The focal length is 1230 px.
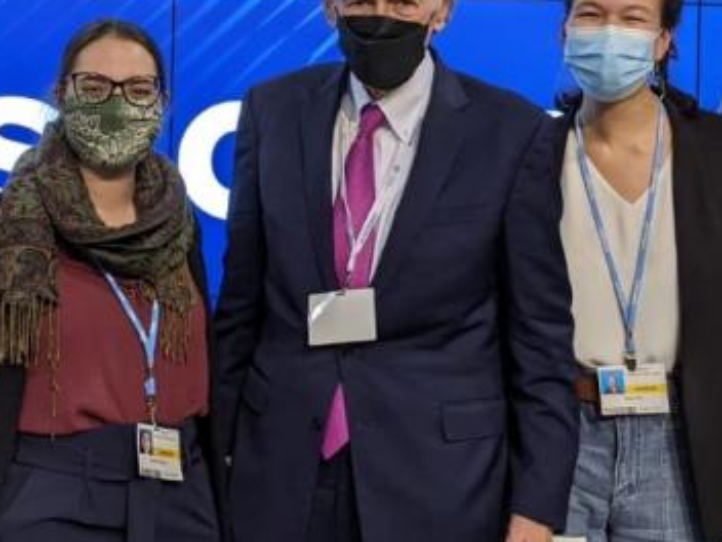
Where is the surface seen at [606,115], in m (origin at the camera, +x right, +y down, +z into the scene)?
(0.45, -0.29, 2.33)

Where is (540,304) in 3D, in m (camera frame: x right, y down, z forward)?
(0.29, 0.05, 2.07)

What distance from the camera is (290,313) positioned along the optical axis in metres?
2.09

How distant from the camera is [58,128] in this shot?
2.11m

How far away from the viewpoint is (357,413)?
2.04 m

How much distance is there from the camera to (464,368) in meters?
2.08

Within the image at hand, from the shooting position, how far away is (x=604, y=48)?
221cm

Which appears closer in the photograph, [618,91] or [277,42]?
[618,91]

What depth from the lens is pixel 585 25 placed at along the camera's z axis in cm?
225

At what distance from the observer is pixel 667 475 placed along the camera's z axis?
2225 mm

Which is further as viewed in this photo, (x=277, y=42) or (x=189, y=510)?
(x=277, y=42)

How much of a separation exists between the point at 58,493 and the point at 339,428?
469 mm

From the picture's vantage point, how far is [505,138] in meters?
2.10

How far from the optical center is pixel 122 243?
200 cm

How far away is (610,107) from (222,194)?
133cm

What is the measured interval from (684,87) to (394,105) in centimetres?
166

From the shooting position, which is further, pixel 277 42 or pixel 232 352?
pixel 277 42

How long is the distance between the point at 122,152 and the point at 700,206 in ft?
3.35

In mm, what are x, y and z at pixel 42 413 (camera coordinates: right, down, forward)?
(-518, 231, 1979)

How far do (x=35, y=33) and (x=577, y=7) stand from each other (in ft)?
5.09

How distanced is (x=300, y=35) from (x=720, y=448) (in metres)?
1.66
